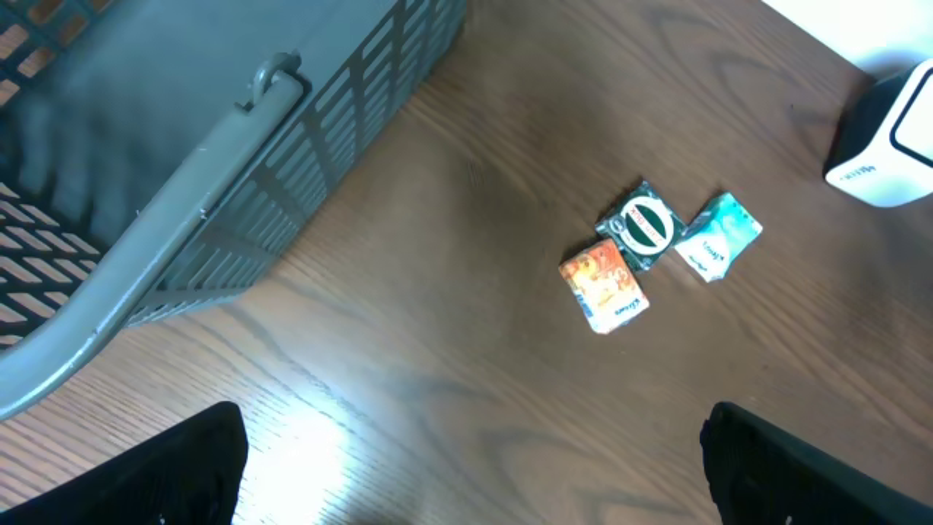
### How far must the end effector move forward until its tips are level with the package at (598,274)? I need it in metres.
0.310 m.

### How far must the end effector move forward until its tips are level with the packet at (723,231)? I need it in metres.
0.349 m.

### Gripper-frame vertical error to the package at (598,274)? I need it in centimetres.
Down 12.6 cm.

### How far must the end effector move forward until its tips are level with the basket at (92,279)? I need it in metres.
0.074 m.

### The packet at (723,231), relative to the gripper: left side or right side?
Right.

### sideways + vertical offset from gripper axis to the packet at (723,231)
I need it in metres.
Right 0.243 m, down 0.099 m.

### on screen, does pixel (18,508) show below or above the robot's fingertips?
Below.

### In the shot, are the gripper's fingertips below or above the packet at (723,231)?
Below.

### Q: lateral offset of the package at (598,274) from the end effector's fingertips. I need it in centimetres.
Right 11.6 cm.

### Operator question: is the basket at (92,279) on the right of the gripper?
No.

